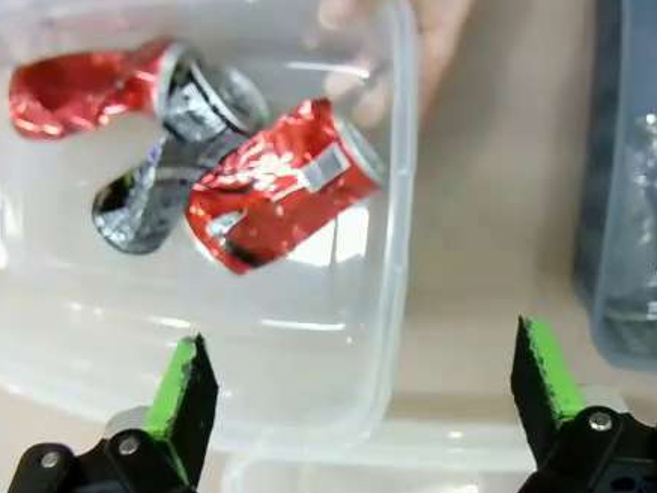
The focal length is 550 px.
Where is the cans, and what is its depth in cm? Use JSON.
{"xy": [286, 181], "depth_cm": 25.5}
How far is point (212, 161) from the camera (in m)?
0.284
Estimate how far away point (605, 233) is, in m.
0.255
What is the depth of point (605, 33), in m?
0.315
